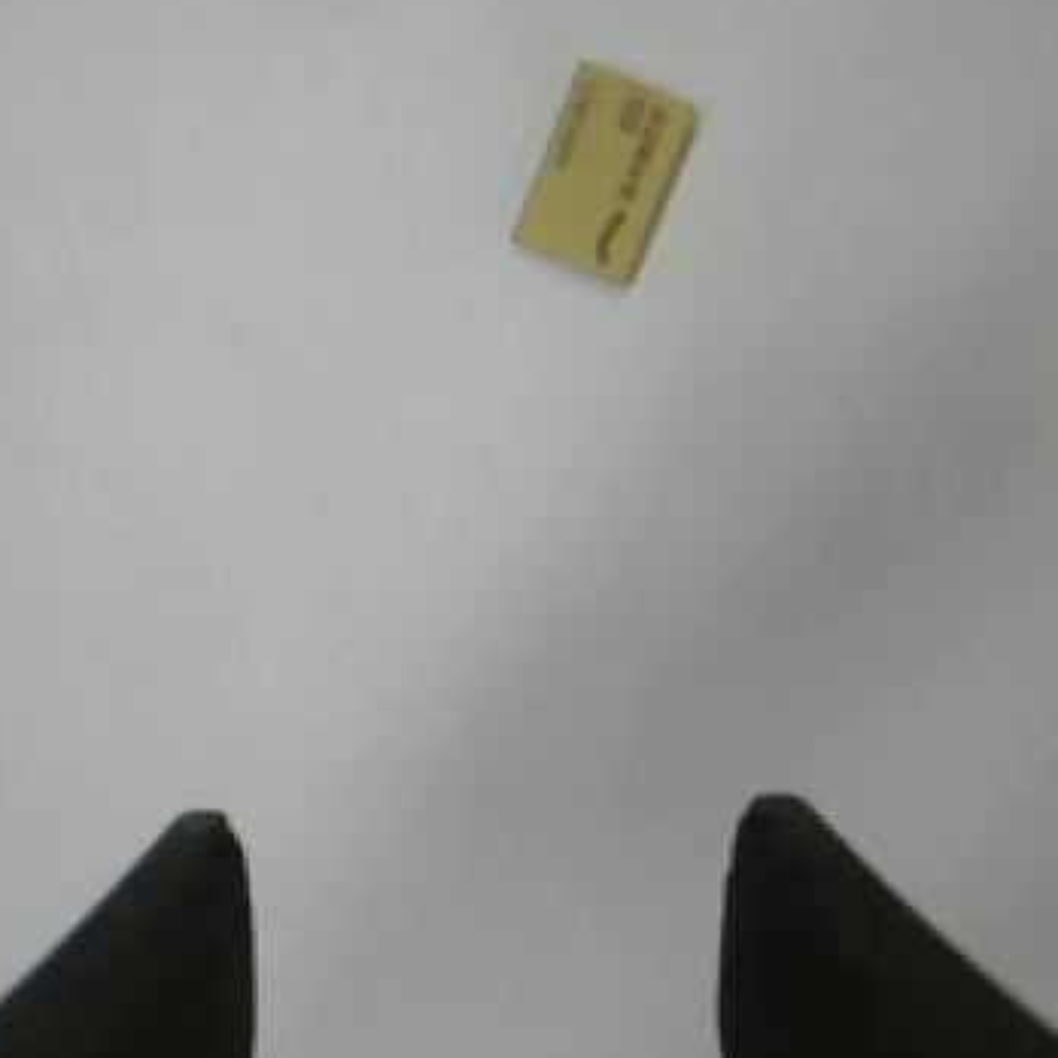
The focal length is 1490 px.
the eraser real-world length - 3.2 cm
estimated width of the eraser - 2.2 cm
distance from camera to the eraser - 24.6 cm
